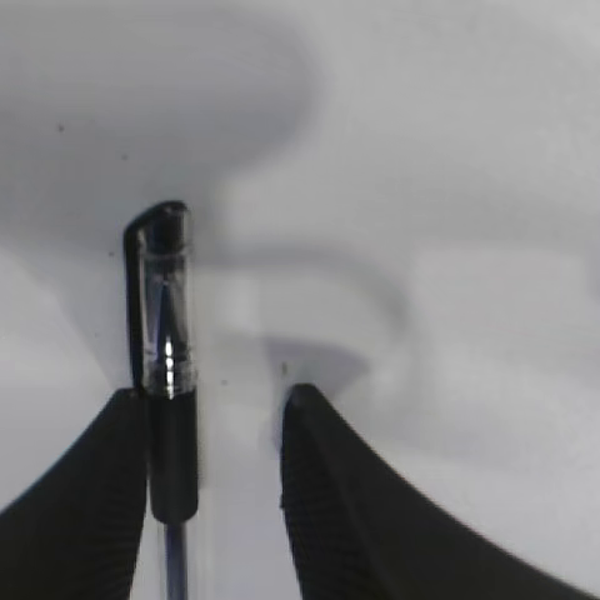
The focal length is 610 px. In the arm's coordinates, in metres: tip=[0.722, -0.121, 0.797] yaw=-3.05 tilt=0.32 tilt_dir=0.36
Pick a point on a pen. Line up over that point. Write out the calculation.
Pen: pixel (164, 376)
Going straight down, the gripper lands at: (211, 404)
Error right in the image ~ -0.006 m
Error up in the image ~ 0.012 m
Image right, in the arm's axes = (cos(yaw), sin(yaw)) = (cos(-3.05), sin(-3.05)) = (-0.996, -0.091)
Image up, in the arm's axes = (-sin(yaw), cos(yaw)) = (0.091, -0.996)
Move = error right * image right + error up * image up = -0.006 * (-0.996, -0.091) + 0.012 * (0.091, -0.996) = (0.007, -0.011) m
Target = tip + move = (0.722, -0.121) + (0.007, -0.011) = (0.729, -0.132) m
Distance to move = sqrt(0.007**2 + (-0.011)**2) = 0.013 m
Lined up to begin with (within 0.02 m)? 0.013 < 0.02, so yes
